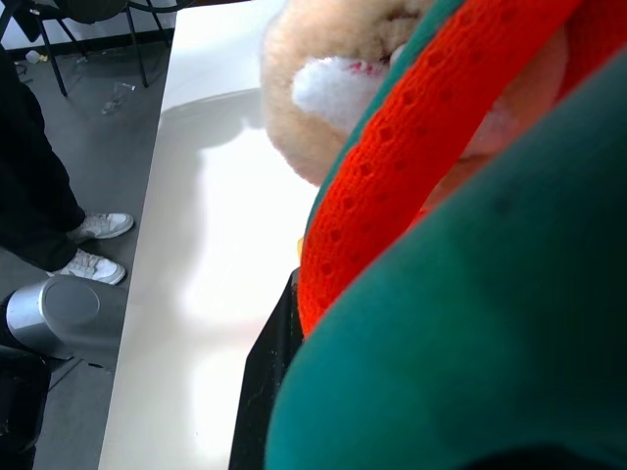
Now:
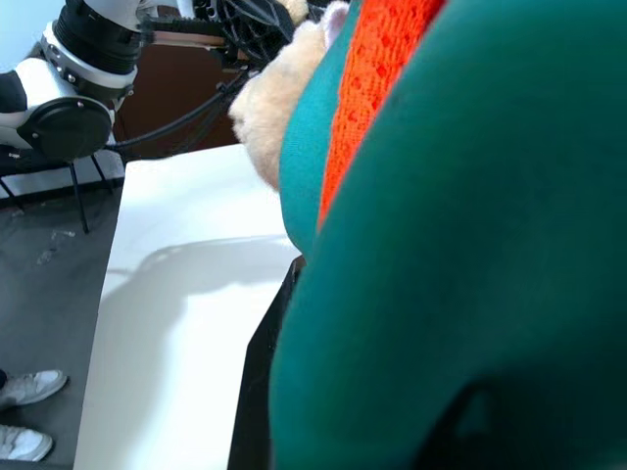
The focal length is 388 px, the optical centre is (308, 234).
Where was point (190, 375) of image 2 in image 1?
[231, 238]
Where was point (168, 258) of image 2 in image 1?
[217, 120]
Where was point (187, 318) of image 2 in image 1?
[232, 184]
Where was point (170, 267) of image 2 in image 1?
[219, 130]
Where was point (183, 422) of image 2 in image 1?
[222, 279]
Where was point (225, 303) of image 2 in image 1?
[270, 172]
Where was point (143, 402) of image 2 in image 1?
[187, 256]
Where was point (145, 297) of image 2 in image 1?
[193, 158]
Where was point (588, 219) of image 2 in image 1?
out of view
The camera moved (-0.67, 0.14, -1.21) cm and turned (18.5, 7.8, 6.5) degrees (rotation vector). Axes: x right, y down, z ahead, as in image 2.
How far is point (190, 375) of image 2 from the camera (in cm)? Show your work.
In image 1: (231, 238)
Lens distortion: small
With the camera's turn undone = (231, 238) rotated by (-18.5, -7.8, -6.5) degrees = (176, 384)
Parallax in x = 176 − 190 = -14 px
Pixels from centre = 176 − 308 = -132 px
Depth = (focal length × move right − pixels from centre × move ahead) / parallax = (388 × (-0.67) − (-132) × (-1.21)) / (-14) = (-259.96 − 159.72) / (-14) = -419.68 / (-14) = 30.0 cm
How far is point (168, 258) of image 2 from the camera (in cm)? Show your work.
In image 1: (217, 120)
Lens distortion: small
With the camera's turn undone = (217, 120) rotated by (-18.5, -7.8, -6.5) degrees = (158, 260)
Parallax in x = 158 − 168 = -10 px
Pixels from centre = 158 − 308 = -150 px
Depth = (focal length × move right − pixels from centre × move ahead) / parallax = (388 × (-0.67) − (-150) × (-1.21)) / (-10) = (-259.96 − 181.5) / (-10) = -441.46 / (-10) = 44.1 cm
